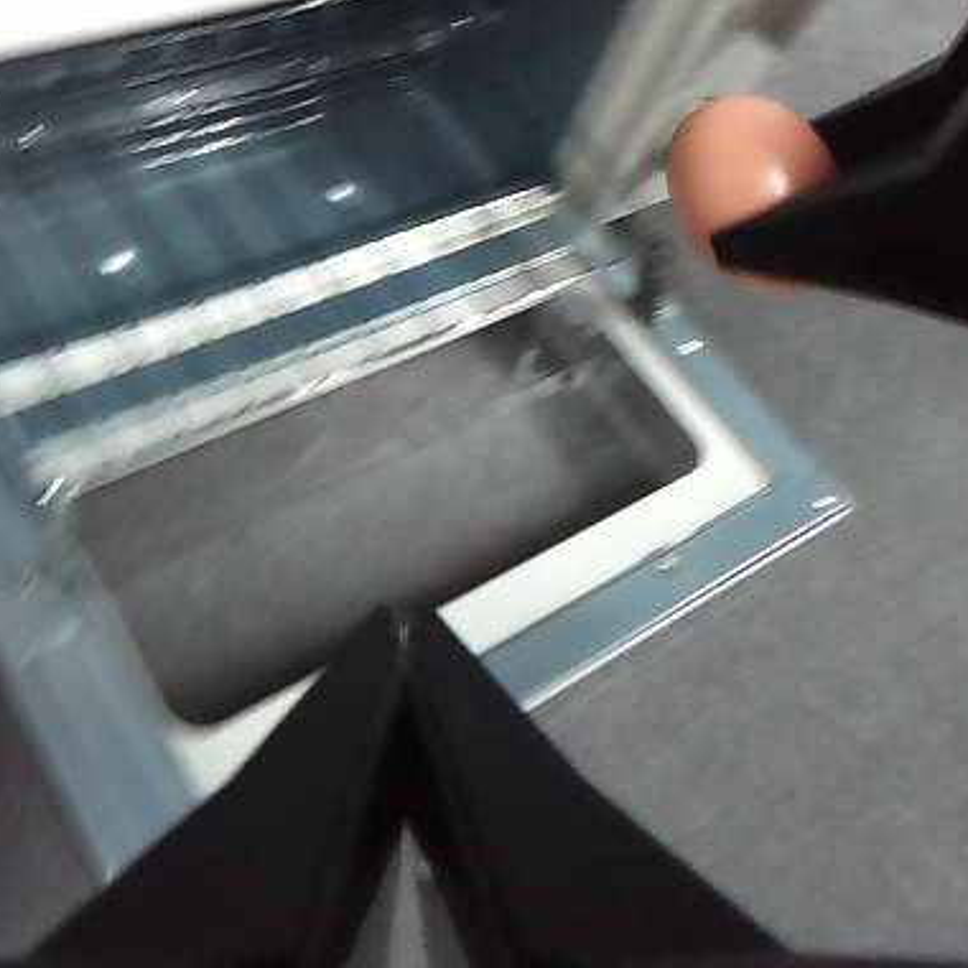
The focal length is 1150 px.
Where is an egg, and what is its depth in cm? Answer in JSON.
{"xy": [740, 154], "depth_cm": 35.5}
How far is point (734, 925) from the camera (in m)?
0.066
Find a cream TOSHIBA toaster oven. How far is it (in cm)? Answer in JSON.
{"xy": [187, 115], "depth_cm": 48.4}
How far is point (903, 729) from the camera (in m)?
0.440
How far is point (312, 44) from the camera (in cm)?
50.4
